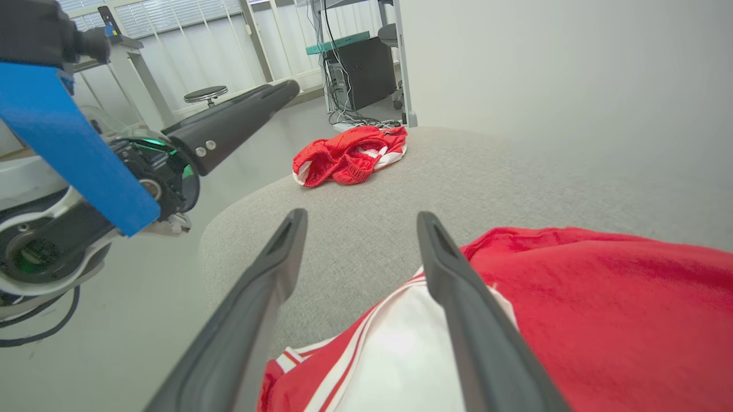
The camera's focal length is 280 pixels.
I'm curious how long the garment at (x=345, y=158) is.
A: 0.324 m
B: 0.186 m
B
